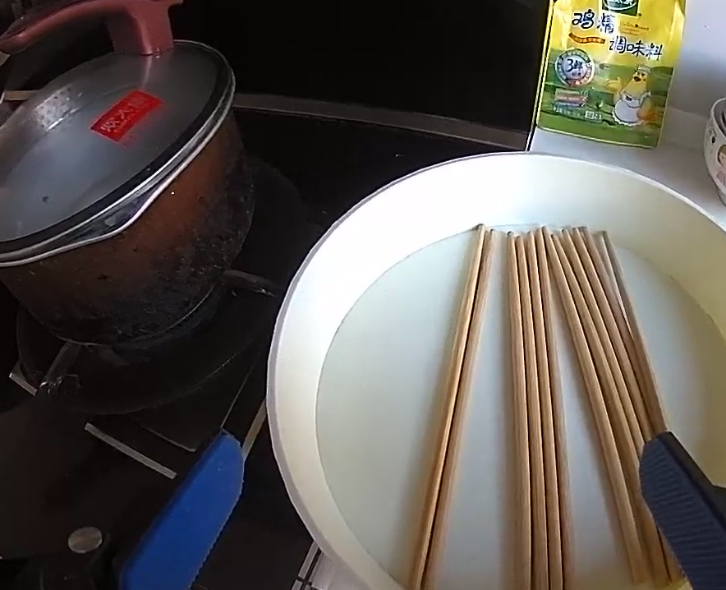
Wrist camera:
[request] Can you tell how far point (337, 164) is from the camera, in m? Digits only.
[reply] 0.437
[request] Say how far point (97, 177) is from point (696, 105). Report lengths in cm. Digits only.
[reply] 49.8
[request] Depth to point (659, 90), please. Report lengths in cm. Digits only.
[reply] 38.1
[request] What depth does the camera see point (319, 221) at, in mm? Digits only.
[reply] 394
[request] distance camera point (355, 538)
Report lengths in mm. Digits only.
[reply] 227
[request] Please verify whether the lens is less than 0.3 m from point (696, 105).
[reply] No.
